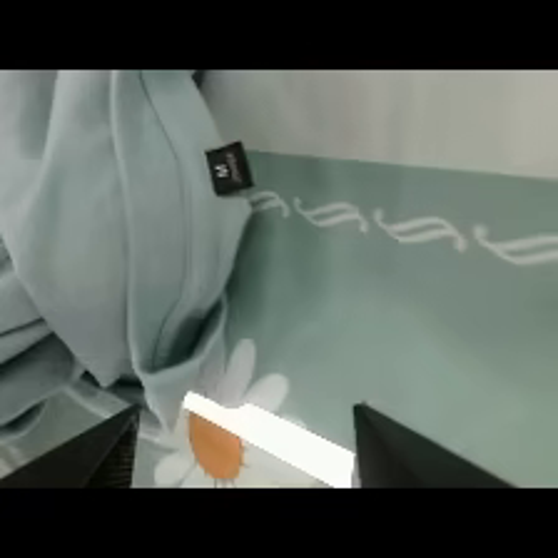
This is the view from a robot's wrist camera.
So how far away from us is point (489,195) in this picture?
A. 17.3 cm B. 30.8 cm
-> A. 17.3 cm
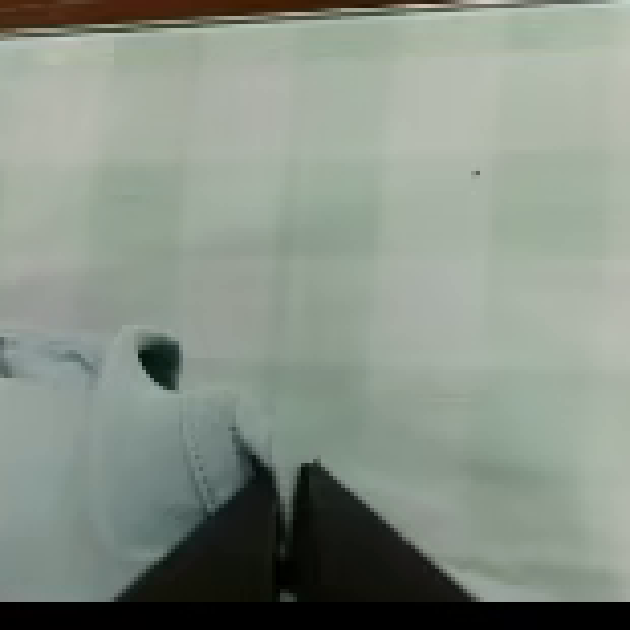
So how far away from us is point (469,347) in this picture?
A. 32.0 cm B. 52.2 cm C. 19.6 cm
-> A. 32.0 cm
